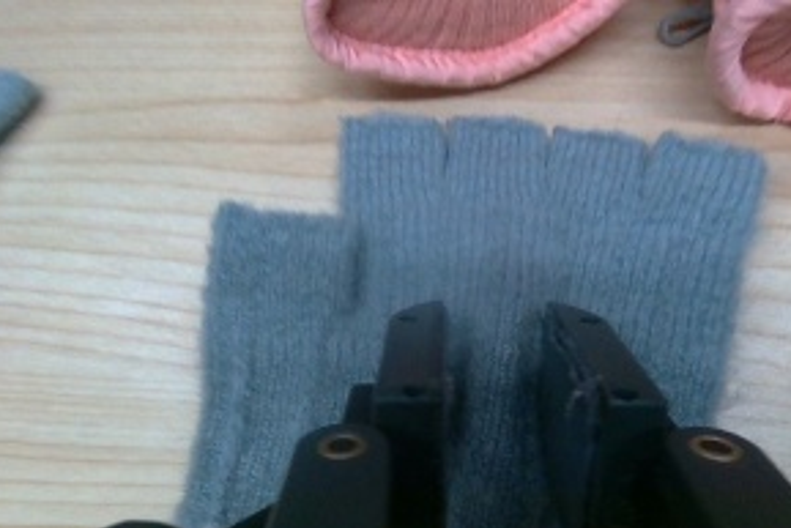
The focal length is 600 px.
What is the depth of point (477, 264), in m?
0.102
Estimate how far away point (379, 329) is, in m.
0.098
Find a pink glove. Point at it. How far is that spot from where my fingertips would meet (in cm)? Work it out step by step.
Where the fingertips would meet: at (481, 362), depth ≈ 11.2 cm
Pink glove: at (420, 42), depth ≈ 14.6 cm
Ahead = object depth - fingertip depth = 14.6 - 11.2 = 3.4 cm
Right of the fingertips ≈ -1.2 cm
Down from the fingertips ≈ -7.7 cm
Total distance = √(ahead² + right² + down²) = √(3.4² + (-1.2)² + (-7.7)²) = 8.5 cm
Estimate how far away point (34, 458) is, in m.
0.121
